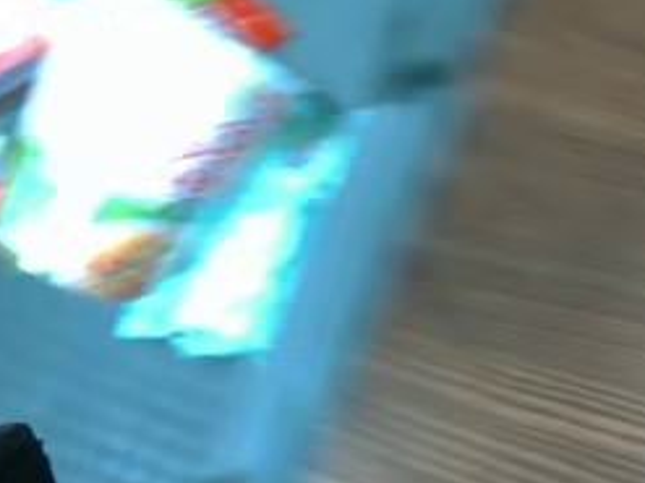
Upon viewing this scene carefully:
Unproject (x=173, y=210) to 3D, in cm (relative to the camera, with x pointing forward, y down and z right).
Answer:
(33.1, -1.2, -5.4)

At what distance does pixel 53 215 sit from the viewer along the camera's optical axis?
13.10 inches

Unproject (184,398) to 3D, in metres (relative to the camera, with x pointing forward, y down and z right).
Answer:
(0.419, 0.072, -0.062)

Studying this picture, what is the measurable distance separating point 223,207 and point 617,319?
0.662 feet

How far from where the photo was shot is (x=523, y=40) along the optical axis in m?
0.418

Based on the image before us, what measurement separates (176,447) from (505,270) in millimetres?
176

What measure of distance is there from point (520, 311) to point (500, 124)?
95 millimetres

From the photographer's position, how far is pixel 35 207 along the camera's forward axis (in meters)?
0.335

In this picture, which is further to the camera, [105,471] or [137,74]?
[105,471]

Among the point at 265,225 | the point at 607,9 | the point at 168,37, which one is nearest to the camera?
the point at 168,37

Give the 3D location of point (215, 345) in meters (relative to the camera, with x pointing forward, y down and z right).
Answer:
(0.392, 0.045, -0.045)

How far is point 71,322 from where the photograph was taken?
427 mm

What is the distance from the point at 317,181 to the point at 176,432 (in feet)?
0.452

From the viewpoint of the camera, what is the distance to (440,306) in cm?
42.6

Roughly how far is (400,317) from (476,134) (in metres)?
0.100

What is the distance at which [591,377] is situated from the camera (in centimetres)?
41.4

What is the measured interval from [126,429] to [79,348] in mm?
44

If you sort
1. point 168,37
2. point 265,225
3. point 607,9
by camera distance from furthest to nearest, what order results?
1. point 607,9
2. point 265,225
3. point 168,37

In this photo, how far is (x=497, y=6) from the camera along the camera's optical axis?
0.419 m

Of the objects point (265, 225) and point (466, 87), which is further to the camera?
point (466, 87)

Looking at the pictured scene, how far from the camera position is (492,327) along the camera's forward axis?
422mm

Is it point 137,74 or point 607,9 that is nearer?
point 137,74

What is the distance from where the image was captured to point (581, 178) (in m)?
0.414
